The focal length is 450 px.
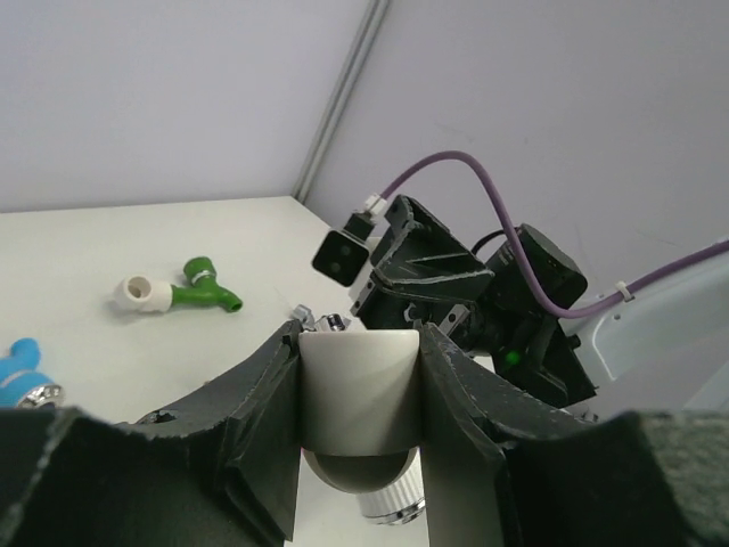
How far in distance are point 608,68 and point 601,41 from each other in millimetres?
42

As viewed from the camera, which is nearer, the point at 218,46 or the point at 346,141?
the point at 218,46

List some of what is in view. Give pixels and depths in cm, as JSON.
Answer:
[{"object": "short white pipe fitting", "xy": [358, 385], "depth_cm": 11.3}]

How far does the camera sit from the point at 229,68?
67.3 cm

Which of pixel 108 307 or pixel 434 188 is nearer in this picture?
pixel 108 307

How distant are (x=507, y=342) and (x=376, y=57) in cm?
68.8

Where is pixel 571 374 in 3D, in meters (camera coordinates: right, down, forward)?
(0.170, 0.078, 0.370)

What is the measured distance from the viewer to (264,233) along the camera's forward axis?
793 millimetres

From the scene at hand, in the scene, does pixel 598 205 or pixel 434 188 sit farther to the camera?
pixel 434 188

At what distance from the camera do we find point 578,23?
0.68m

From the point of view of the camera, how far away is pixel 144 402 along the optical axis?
1.375ft

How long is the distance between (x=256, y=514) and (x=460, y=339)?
258 mm

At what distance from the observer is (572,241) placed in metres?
0.75

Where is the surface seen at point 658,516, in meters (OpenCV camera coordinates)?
(0.021, 0.017, 0.031)

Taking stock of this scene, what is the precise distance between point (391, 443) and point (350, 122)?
2.891 feet

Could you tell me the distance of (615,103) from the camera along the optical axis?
674 millimetres

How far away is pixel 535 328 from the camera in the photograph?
36.6cm

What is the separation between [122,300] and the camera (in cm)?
47.4
